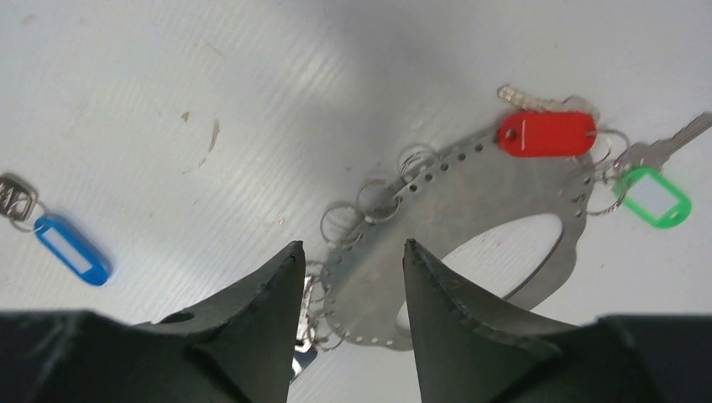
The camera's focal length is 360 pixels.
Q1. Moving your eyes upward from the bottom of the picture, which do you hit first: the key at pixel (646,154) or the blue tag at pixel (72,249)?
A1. The blue tag

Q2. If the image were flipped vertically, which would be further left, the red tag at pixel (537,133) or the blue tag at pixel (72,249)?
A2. The blue tag

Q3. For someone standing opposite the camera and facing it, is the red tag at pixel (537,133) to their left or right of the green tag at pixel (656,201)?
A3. Right

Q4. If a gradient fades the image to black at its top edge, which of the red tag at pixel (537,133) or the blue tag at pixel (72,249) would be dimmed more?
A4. The red tag

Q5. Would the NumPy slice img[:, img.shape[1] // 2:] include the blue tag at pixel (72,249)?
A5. No

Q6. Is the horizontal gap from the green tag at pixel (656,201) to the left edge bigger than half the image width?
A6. Yes

